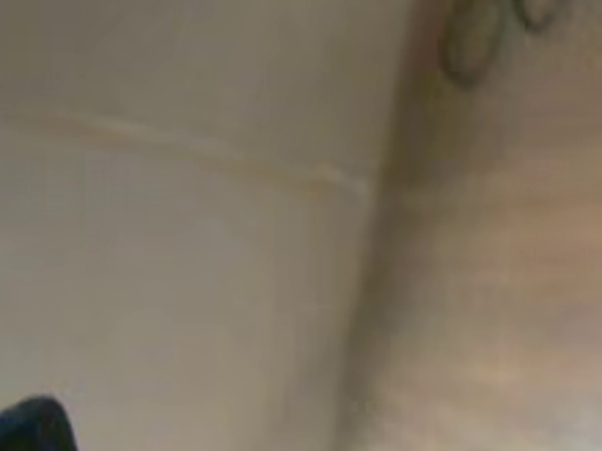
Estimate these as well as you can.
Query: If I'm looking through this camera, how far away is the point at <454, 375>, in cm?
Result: Approx. 79.1 cm
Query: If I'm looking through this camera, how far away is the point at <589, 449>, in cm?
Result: Approx. 57.2 cm
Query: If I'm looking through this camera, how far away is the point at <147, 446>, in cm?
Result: Approx. 104.4 cm
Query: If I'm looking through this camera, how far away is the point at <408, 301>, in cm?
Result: Approx. 93.4 cm
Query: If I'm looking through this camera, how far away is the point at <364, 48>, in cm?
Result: Approx. 109.9 cm
